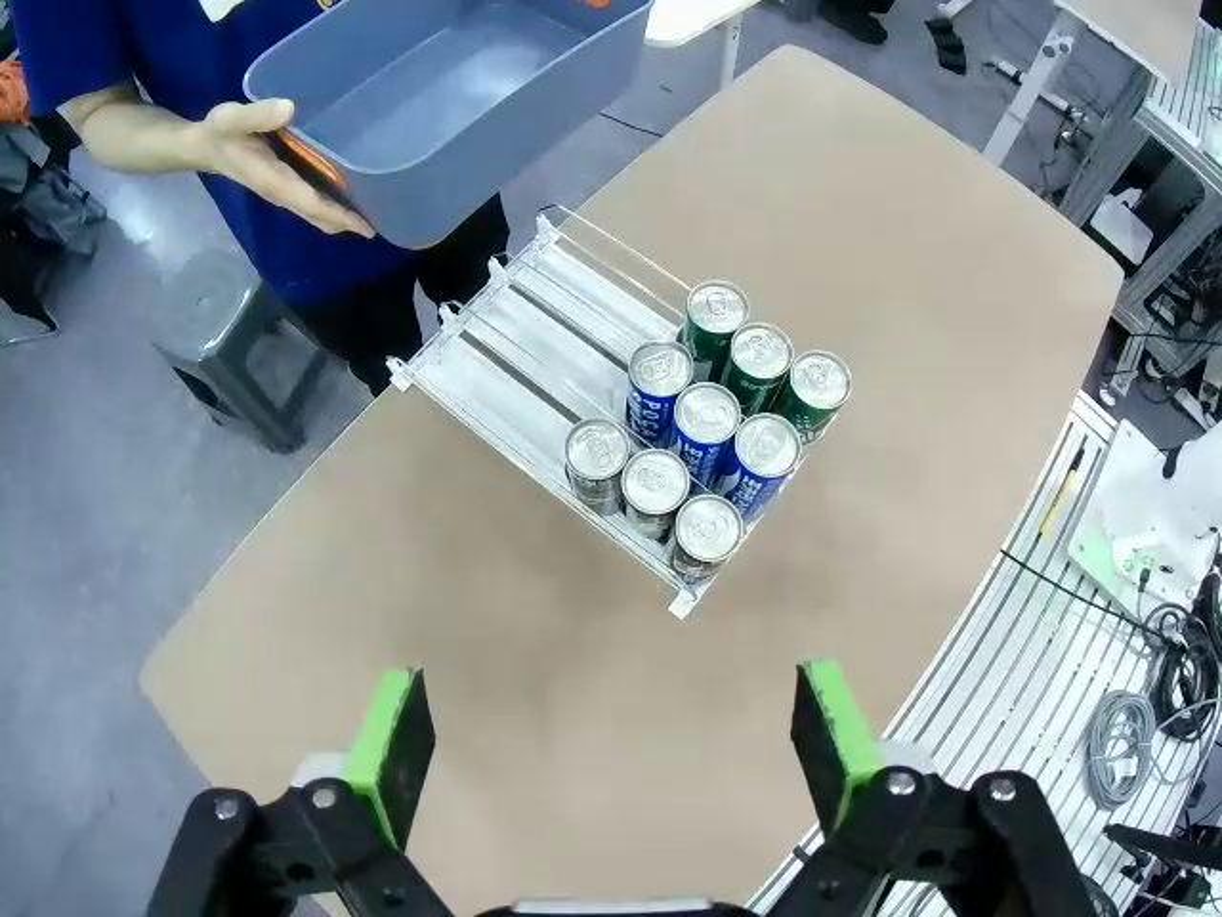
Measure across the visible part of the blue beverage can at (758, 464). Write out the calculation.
True span ≈ 4.4 cm
Endpoints: (734, 453), (785, 478)
Span in the image = √((785 - 734)² + (478 - 453)²) = 57 px
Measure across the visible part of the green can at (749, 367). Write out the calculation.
True span ≈ 4.8 cm
Endpoints: (728, 363), (786, 376)
Span in the image = √((786 - 728)² + (376 - 363)²) = 59 px
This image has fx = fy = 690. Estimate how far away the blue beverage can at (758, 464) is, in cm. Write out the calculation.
Depth = focal length · true span / span in the image = 690 · 4.4 / 57 = 53.3 cm
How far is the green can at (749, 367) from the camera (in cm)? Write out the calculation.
Depth = focal length · true span / span in the image = 690 · 4.8 / 59 = 56.1 cm
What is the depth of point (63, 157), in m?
1.562
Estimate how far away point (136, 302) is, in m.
1.765
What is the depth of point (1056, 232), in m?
0.757
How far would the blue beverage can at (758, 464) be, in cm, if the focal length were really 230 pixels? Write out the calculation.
Depth = focal length · true span / span in the image = 230 · 4.4 / 57 = 17.8 cm
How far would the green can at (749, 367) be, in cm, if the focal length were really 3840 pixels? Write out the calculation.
Depth = focal length · true span / span in the image = 3840 · 4.8 / 59 = 312.4 cm
